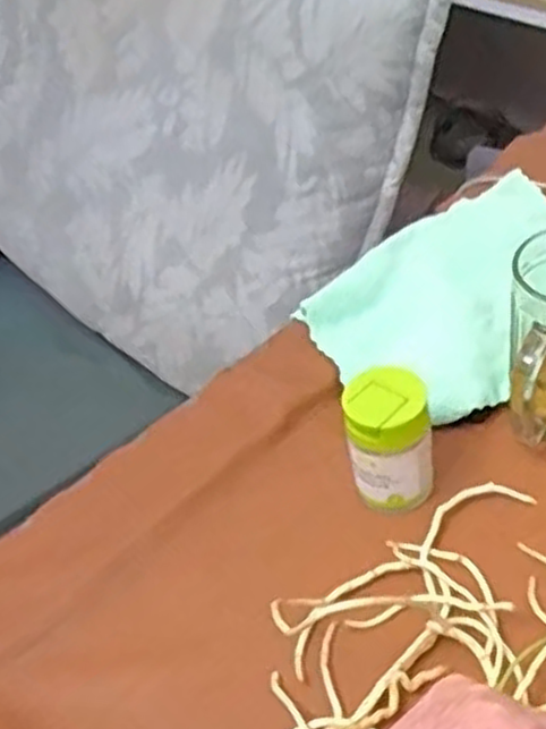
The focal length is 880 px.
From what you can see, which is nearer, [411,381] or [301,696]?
[301,696]

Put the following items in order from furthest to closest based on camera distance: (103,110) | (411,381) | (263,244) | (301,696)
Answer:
1. (103,110)
2. (263,244)
3. (411,381)
4. (301,696)

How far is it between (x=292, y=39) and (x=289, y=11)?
0.092ft

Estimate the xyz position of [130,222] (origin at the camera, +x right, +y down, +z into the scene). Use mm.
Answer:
(-182, -184, 1214)

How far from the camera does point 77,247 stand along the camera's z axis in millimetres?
1333

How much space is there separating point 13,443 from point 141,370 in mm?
224

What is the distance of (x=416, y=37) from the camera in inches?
37.89

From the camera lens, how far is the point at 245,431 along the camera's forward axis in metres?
0.590

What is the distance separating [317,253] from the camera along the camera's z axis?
1085 mm

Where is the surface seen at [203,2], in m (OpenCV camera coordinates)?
(-0.080, -0.443, 1.146)

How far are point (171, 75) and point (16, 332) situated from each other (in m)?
0.461

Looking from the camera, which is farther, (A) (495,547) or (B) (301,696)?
(A) (495,547)

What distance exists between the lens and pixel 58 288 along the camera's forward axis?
129.1cm

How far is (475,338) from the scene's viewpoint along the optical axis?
1.974 ft

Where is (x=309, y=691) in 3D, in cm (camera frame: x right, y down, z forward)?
(2.0, 17.2, 45.3)

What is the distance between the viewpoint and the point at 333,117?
1019 mm

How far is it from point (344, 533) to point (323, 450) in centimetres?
6.7

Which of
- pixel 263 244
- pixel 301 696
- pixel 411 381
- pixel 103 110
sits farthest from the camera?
pixel 103 110

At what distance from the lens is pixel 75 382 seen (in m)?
1.362

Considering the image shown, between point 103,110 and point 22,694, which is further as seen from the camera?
point 103,110

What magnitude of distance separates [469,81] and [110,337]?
0.774 m

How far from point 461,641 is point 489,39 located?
129.7 centimetres

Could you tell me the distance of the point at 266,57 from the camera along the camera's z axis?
3.465 feet
